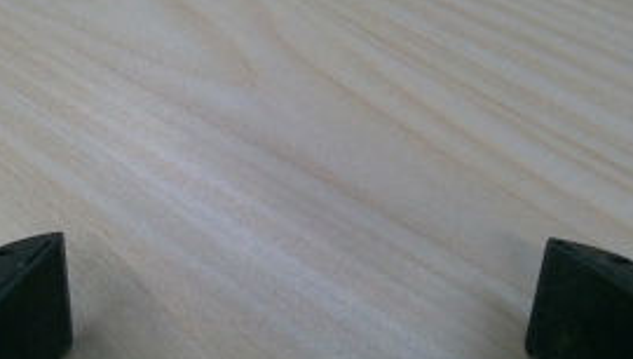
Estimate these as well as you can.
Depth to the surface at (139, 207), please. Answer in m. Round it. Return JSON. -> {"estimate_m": 0.11}
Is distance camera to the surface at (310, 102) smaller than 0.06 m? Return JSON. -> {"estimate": false}
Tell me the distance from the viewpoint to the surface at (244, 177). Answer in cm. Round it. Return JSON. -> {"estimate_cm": 12}
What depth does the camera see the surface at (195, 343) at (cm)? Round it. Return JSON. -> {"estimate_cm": 9}
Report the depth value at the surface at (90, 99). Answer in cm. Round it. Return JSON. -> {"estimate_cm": 12}
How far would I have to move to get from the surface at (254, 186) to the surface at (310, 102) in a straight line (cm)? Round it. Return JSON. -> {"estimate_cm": 3}
